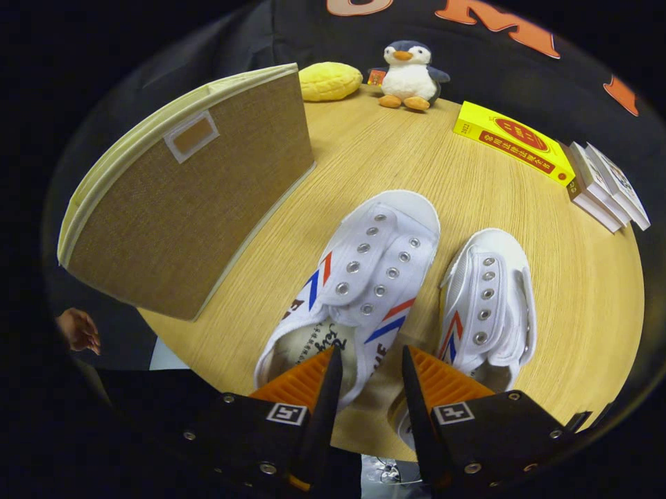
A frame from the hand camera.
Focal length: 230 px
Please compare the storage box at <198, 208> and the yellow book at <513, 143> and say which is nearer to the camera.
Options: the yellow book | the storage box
the storage box
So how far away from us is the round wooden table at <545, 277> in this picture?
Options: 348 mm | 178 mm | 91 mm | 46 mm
178 mm
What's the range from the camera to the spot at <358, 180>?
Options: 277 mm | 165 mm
277 mm
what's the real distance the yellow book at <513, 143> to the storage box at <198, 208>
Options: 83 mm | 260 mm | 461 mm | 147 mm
461 mm
